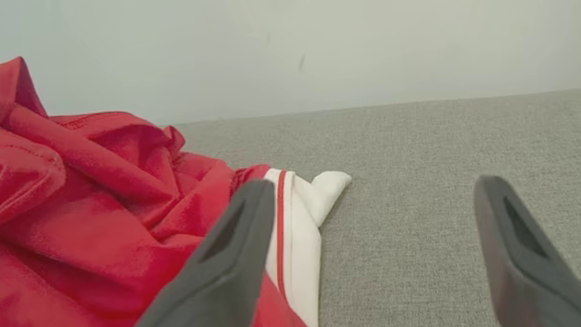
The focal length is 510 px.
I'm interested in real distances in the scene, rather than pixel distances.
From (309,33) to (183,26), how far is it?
151 mm

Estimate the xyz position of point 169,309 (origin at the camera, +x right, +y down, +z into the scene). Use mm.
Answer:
(-18, 22, 80)

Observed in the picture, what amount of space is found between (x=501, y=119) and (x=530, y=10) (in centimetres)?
22.2

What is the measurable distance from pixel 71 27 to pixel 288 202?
1.611 feet

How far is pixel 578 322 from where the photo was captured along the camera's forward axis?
0.218 feet

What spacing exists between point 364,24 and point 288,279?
1.336 feet

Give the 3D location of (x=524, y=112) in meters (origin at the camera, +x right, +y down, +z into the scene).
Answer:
(0.196, -0.045, 0.396)

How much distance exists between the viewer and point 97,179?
0.979ft

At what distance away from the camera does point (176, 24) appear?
2.087ft

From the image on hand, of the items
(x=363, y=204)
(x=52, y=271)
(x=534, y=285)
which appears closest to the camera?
(x=534, y=285)

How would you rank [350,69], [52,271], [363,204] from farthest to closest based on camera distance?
1. [350,69]
2. [363,204]
3. [52,271]

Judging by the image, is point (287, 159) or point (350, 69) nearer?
point (287, 159)

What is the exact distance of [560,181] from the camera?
11.52 inches

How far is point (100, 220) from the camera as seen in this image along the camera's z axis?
270mm

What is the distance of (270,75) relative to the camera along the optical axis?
2.105ft

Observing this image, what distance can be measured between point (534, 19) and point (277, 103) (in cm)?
32.8

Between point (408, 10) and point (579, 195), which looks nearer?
point (579, 195)

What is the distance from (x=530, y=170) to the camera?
12.16 inches

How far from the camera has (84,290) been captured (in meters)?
0.253

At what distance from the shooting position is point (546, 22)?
532mm

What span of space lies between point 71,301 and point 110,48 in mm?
494

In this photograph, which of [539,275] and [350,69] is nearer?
[539,275]

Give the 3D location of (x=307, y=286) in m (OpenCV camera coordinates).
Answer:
(0.009, 0.062, 0.252)
